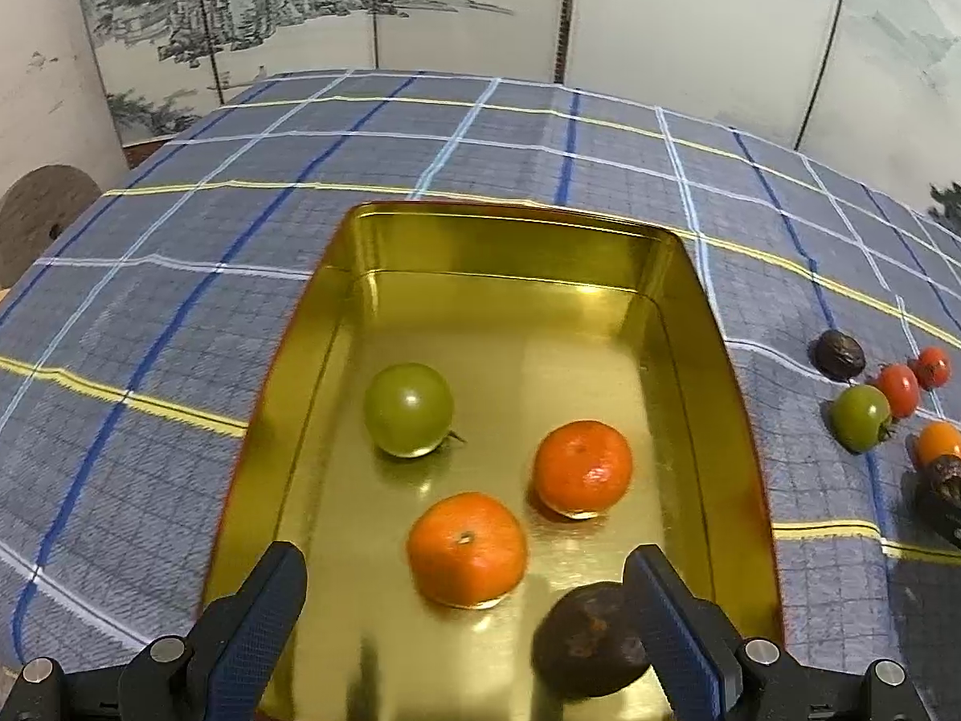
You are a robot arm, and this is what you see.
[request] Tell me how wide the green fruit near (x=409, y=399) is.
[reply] 34 millimeters
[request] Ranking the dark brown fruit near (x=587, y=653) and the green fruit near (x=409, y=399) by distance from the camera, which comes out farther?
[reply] the green fruit
